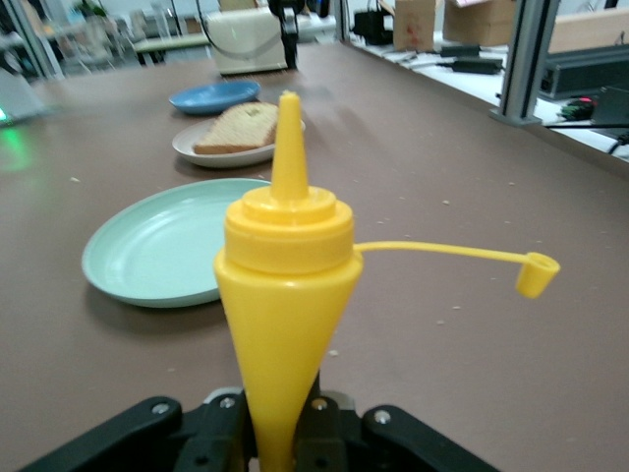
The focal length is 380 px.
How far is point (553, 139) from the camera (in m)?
0.521
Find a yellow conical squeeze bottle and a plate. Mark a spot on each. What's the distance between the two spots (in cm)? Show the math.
Yellow conical squeeze bottle: pixel (289, 263), depth ≈ 9.8 cm
Plate: pixel (212, 98), depth ≈ 84.7 cm
Difference in the image plane ≈ 38.9 cm
Depth difference = 84.7 − 9.8 = 74.9 cm
Straight-line distance = √(difference in the image plane² + depth difference²) = √(38.9² + 74.9²) = 84.4 cm
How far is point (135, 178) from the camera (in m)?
0.534
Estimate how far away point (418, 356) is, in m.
0.241
